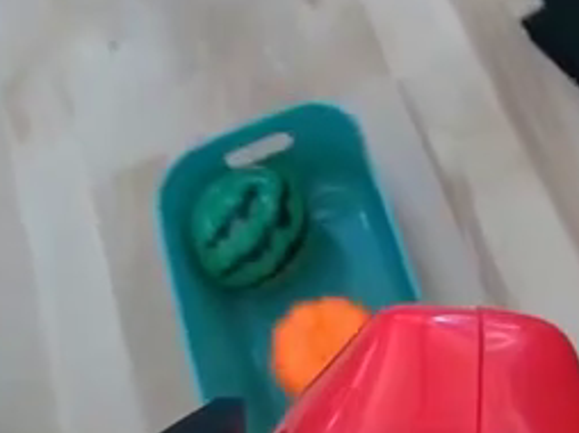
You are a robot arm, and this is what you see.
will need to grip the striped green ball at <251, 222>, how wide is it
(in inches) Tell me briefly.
Close to 2.0 inches.
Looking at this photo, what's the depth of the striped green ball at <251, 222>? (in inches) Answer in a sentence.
I'd estimate 12.8 inches.
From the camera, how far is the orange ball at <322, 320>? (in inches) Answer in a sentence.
It's 12.8 inches away.
